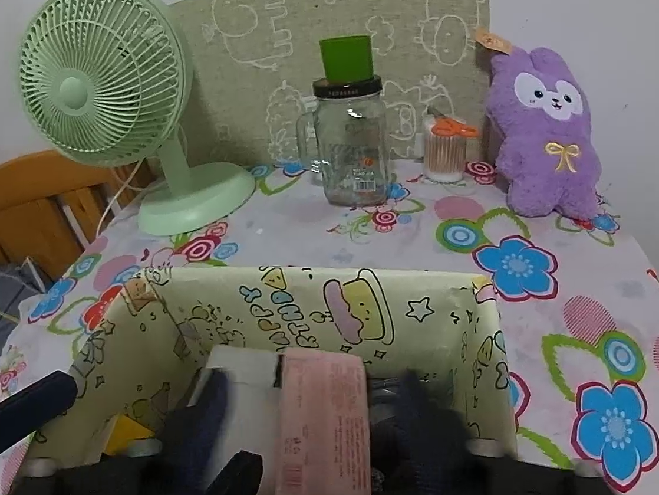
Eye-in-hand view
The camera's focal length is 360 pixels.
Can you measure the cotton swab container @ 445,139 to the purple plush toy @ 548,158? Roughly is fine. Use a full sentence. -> The distance from the cotton swab container @ 445,139 to the purple plush toy @ 548,158 is 5 inches.
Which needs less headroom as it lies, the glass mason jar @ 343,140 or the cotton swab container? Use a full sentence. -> The one that's less tall is the cotton swab container.
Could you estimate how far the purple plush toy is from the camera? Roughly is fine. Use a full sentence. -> From the viewpoint of this photo, the purple plush toy is 12 inches away.
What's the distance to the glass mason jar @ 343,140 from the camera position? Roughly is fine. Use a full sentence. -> The distance from the camera to the glass mason jar @ 343,140 is 14 inches.
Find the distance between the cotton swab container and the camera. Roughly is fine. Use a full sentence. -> The picture puts the cotton swab container at a depth of 15 inches.
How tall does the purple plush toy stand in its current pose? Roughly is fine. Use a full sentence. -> As it sits, the purple plush toy is 6 inches tall.
